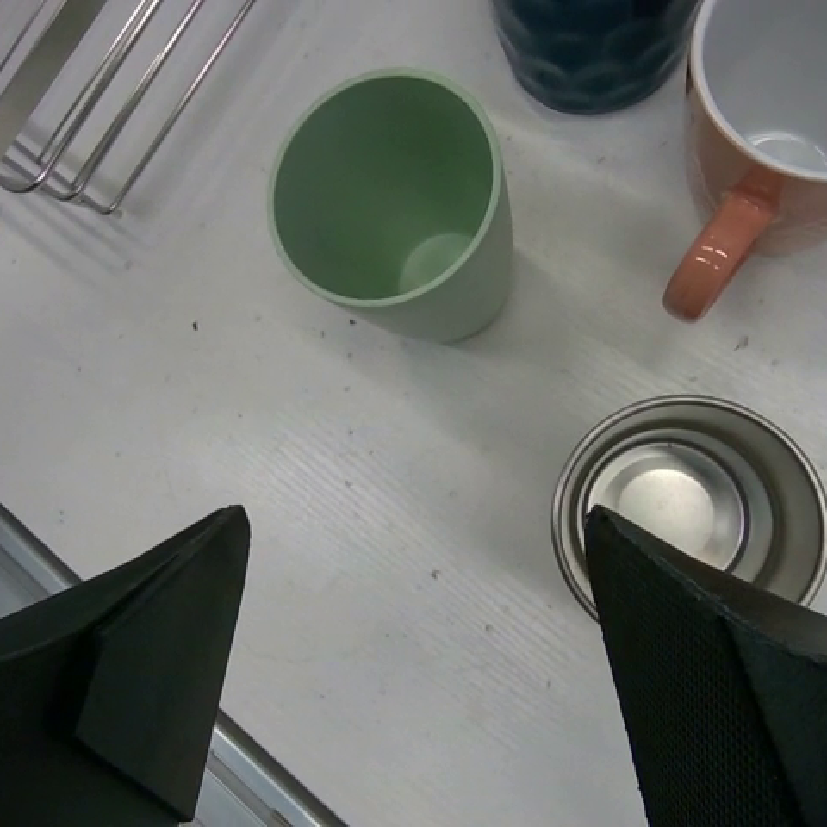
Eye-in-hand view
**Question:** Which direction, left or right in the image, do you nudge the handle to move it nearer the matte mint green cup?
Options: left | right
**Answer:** left

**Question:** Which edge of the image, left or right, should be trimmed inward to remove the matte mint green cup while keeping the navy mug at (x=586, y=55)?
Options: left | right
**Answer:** left

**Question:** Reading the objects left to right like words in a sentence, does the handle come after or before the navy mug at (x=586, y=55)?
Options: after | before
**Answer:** after

